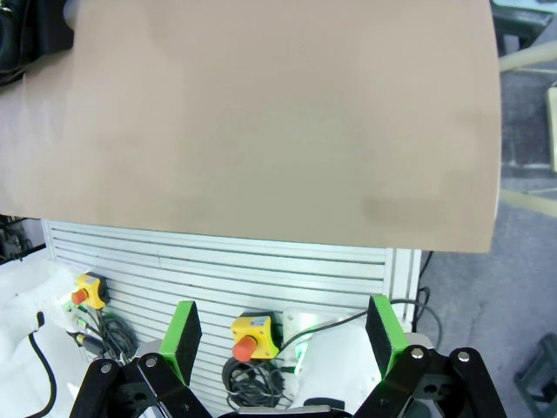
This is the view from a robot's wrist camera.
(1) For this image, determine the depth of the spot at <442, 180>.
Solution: From the viewpoint of this photo, the spot at <442, 180> is 0.331 m away.
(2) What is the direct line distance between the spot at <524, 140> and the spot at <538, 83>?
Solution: Between the spot at <524, 140> and the spot at <538, 83>, the distance is 0.253 m.
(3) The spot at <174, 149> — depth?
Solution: The estimated depth of the spot at <174, 149> from the camera is 0.431 m.
